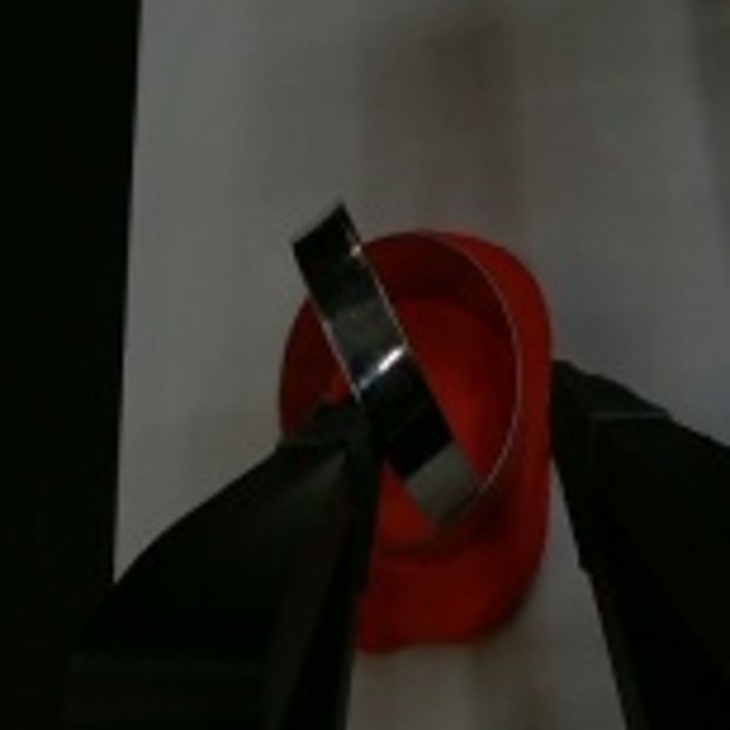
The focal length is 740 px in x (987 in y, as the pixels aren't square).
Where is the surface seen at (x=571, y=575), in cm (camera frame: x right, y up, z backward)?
(5.3, -4.1, -18.9)

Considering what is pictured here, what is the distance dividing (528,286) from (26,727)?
0.172 m

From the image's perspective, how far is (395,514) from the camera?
191mm

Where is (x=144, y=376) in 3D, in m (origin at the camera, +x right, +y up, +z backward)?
(-0.068, -0.003, -0.235)

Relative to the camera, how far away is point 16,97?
0.273 metres

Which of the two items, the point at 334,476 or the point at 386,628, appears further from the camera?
the point at 386,628

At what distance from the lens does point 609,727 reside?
18.1 cm

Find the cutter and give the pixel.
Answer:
(400,372)

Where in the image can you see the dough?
[476, 523]

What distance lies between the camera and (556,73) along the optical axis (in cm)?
21.7

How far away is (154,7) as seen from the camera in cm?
26.4

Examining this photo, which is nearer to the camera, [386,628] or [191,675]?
[191,675]

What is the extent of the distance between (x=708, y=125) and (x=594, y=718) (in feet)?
0.408

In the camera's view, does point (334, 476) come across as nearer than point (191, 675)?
No

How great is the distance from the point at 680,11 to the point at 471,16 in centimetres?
6.3

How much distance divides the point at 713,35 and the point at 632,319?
0.069 metres

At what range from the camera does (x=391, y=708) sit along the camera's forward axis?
7.71 inches

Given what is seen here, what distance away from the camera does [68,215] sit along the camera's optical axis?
0.840ft

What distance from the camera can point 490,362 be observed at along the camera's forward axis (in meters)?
0.197
